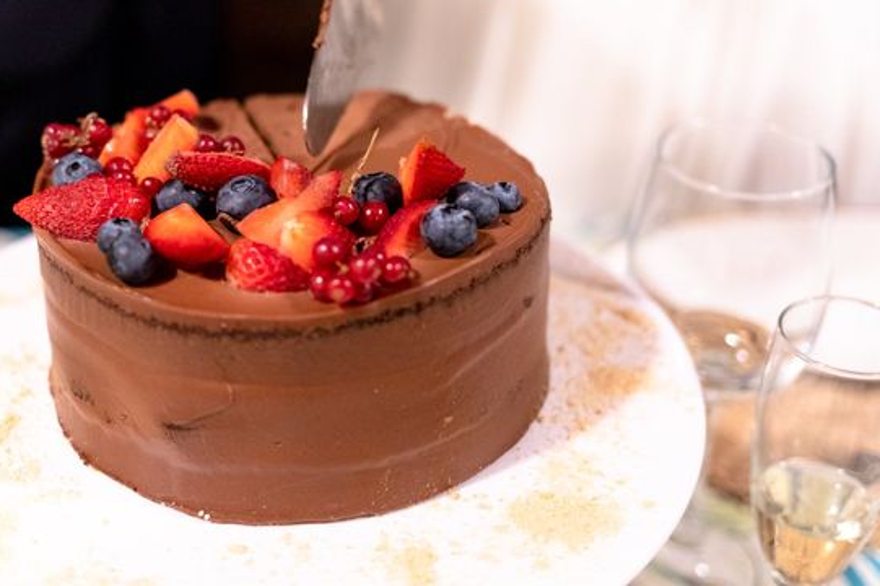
The distance between the lens and the strawberry slice at column 83, row 207 is 611 millimetres.
From the lens, point column 417, row 430 is about 612 millimetres away.
Comparing the chocolate cake with the cake knife, the nearer to the camera is the chocolate cake.
Weighing point column 148, row 275 against point column 644, row 331 for camera distance, the nearer is point column 148, row 275.
The distance from the camera to point column 496, row 440 comes out to 636 millimetres.
